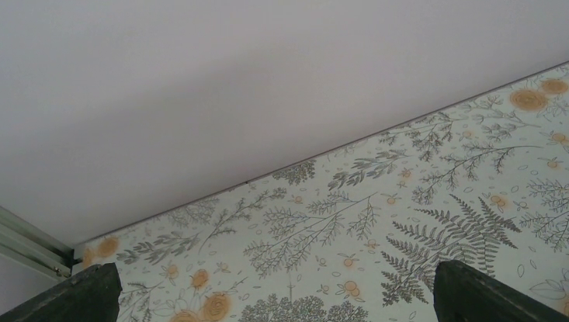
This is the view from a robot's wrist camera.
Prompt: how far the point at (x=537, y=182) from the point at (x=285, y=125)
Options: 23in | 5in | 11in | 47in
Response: 11in

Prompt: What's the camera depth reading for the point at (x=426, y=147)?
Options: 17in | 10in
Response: 17in

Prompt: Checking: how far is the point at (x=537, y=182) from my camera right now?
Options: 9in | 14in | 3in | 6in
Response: 14in

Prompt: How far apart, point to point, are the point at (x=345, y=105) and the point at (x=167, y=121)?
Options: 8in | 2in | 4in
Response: 8in

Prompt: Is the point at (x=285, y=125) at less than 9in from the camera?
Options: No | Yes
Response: No

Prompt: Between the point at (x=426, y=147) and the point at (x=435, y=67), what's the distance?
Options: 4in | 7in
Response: 4in

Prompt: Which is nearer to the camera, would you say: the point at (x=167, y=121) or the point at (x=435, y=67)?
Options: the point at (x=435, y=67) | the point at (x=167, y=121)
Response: the point at (x=167, y=121)

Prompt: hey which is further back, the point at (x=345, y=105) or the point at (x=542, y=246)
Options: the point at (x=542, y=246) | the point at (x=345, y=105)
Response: the point at (x=345, y=105)

